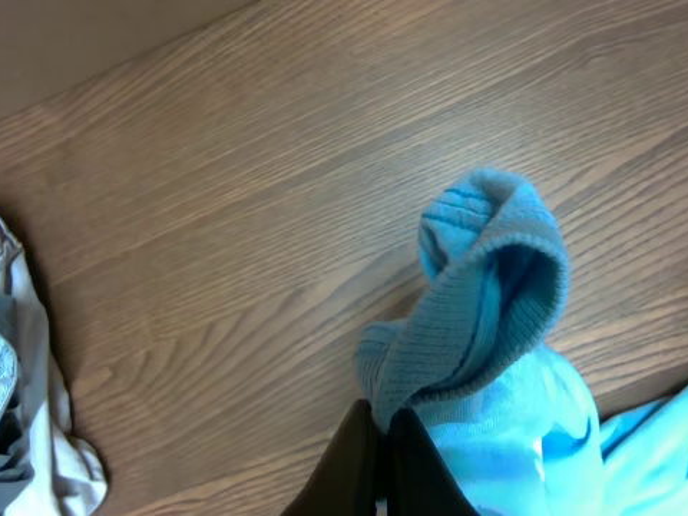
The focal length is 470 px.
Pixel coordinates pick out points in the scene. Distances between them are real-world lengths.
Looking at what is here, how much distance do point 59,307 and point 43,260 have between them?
4.6 centimetres

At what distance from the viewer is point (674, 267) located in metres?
0.345

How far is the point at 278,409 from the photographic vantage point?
396 millimetres

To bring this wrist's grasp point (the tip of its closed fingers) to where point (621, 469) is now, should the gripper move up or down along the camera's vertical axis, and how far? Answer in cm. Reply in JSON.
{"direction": "down", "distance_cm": 12.3}

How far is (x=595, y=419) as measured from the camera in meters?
0.328

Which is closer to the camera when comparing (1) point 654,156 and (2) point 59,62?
(1) point 654,156

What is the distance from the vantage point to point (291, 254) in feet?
1.322

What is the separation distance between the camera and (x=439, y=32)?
0.393m

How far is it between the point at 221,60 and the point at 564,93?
300mm

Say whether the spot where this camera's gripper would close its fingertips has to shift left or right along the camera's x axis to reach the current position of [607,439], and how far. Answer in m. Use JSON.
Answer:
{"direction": "right", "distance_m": 0.192}

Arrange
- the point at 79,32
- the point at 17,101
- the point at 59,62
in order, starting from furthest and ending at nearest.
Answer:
the point at 17,101, the point at 59,62, the point at 79,32

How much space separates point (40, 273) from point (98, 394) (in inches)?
4.85

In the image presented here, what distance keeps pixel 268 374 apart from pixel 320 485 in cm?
35.0

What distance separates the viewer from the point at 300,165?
0.407 meters

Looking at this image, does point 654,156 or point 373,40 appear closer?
point 654,156

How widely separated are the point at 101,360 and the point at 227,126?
0.234 meters

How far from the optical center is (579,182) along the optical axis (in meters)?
0.363

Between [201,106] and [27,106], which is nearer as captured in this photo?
[201,106]

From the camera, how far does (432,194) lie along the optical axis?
384mm

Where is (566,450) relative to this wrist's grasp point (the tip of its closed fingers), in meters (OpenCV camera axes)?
(0.152, 0.105, 0.224)

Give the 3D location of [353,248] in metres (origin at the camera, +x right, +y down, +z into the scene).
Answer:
(0.009, -0.008, 0.394)

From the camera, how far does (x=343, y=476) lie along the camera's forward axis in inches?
2.49

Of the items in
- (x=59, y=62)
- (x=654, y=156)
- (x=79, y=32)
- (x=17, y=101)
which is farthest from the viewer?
(x=17, y=101)

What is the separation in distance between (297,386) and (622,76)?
372 millimetres

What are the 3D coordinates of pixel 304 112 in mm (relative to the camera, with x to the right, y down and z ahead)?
(-33, -126, 410)

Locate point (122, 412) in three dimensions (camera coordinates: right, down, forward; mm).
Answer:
(-191, 134, 421)

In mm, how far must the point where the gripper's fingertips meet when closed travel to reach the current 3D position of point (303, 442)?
321
